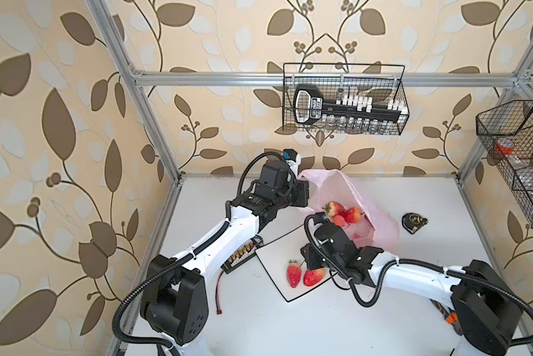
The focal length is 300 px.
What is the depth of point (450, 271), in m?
0.503
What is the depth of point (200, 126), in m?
1.097
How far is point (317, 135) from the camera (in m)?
1.118
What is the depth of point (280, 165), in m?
0.662
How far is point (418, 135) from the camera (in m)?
1.115
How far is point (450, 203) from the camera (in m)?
1.151
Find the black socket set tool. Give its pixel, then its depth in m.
(310, 104), 0.856 m
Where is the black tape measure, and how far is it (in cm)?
(412, 221), 104.5 cm
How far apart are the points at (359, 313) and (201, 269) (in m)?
0.561
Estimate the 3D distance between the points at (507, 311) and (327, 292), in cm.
51.8
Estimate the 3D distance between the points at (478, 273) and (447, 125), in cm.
75.9
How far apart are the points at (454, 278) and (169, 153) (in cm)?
107.8
